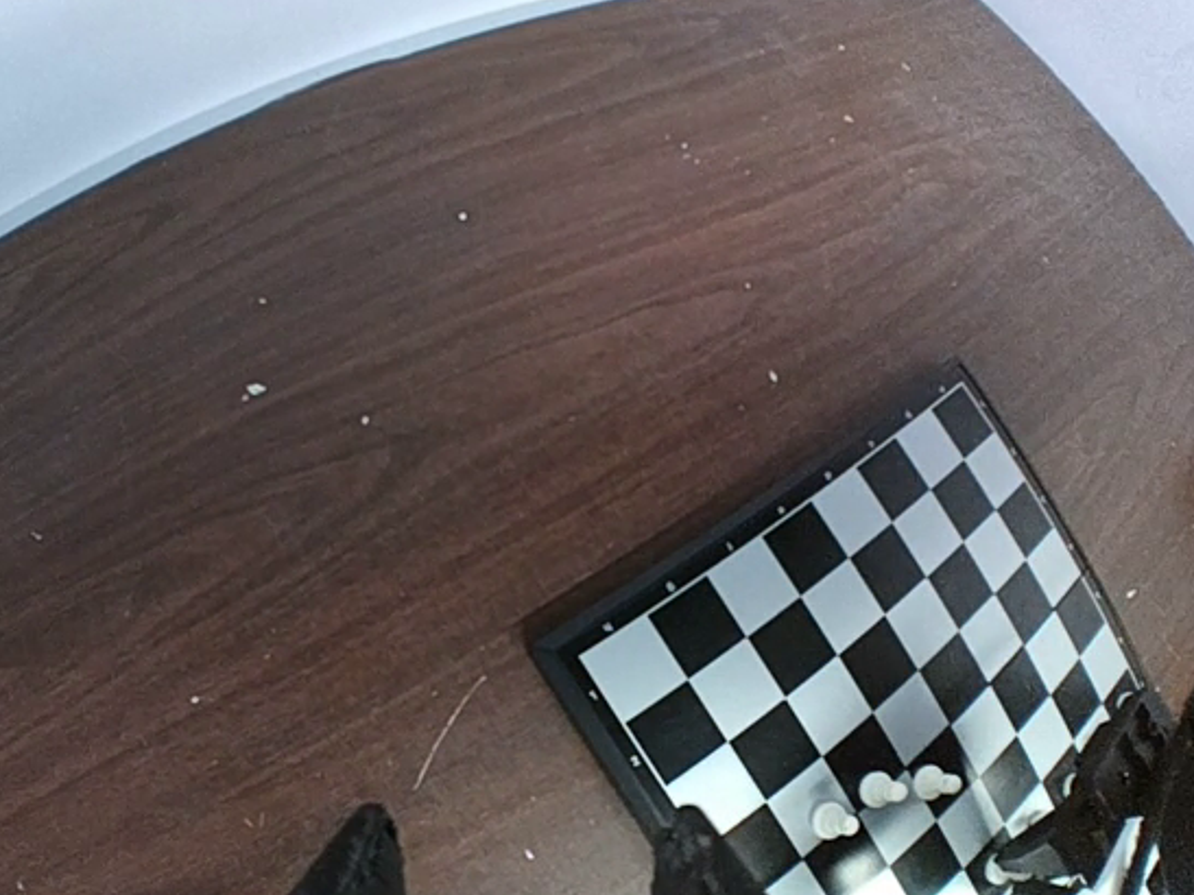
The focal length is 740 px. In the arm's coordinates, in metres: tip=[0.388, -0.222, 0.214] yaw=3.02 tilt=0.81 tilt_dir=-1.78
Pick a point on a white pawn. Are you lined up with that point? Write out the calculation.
White pawn: pixel (878, 789)
Spot straight below the gripper: (485, 775)
Offset right in the picture ≈ 0.167 m
Offset up in the picture ≈ -0.016 m
Picture right, in the arm's axes = (cos(yaw), sin(yaw)) = (cos(3.02), sin(3.02)) = (-0.993, 0.121)
Picture up, in the arm's axes = (-sin(yaw), cos(yaw)) = (-0.121, -0.993)
Move = offset right × picture right + offset up × picture up = 0.167 × (-0.993, 0.121) + (-0.016) × (-0.121, -0.993) = (-0.164, 0.036) m
Goal = tip + move = (0.388, -0.222) + (-0.164, 0.036) = (0.224, -0.186) m
Length of the move = √((-0.164)² + 0.036²) = 0.168 m
Lined up (within 0.02 m)? 0.168 ≥ 0.02, so no
